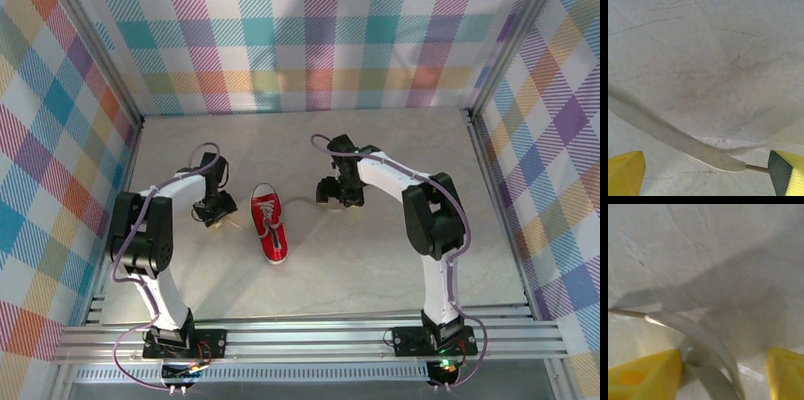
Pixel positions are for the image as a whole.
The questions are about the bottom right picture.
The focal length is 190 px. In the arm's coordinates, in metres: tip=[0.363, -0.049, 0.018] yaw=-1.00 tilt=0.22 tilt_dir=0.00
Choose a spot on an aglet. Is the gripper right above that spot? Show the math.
Aglet: pixel (622, 312)
Where the gripper would land: (722, 357)
Offset right in the picture ≈ -0.045 m
Offset up in the picture ≈ 0.026 m
Picture right, in the arm's axes = (cos(yaw), sin(yaw)) = (cos(-1.00), sin(-1.00)) = (0.540, -0.841)
Picture up, in the arm's axes = (-sin(yaw), cos(yaw)) = (0.841, 0.540)
Move = offset right × picture right + offset up × picture up = -0.045 × (0.540, -0.841) + 0.026 × (0.841, 0.540) = (-0.002, 0.052) m
Goal = tip + move = (0.363, -0.049) + (-0.002, 0.052) = (0.361, 0.003) m
Length of the move = √((-0.002)² + 0.052²) = 0.052 m
Lined up (within 0.02 m)? 0.052 ≥ 0.02, so no
